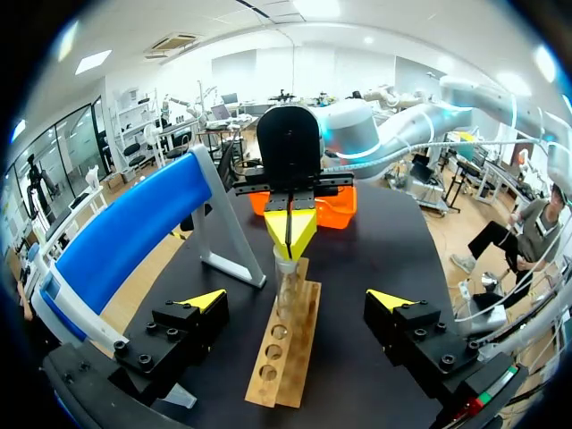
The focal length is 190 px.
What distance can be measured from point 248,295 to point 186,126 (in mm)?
3153

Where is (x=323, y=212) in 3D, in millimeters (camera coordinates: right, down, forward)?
(72, -29, 464)

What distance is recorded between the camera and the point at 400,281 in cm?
36.5

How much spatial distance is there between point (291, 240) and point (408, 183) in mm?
2230

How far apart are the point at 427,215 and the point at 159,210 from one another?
2.354 m

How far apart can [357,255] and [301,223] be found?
31.6cm

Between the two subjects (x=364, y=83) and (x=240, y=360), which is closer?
(x=240, y=360)

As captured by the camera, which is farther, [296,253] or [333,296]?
[333,296]

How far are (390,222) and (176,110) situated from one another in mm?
3800

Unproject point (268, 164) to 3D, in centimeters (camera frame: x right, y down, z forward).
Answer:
(-2.9, -6.5, 20.2)

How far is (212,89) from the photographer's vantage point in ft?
7.970

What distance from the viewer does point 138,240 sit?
145mm

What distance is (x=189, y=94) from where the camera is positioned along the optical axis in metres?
3.916

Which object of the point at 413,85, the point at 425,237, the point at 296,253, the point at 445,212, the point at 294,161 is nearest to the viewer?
the point at 296,253

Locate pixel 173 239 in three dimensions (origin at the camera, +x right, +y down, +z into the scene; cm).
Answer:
(-111.6, 14.8, 149.2)

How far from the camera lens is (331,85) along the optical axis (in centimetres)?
379.3

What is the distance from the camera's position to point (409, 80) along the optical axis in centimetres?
311.9

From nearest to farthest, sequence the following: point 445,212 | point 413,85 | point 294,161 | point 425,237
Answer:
point 294,161, point 425,237, point 445,212, point 413,85

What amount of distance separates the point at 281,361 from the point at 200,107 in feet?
11.273

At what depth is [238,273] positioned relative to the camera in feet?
1.183

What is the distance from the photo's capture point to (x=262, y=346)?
202mm

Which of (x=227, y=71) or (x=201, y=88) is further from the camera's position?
(x=227, y=71)

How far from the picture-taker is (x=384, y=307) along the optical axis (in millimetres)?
80
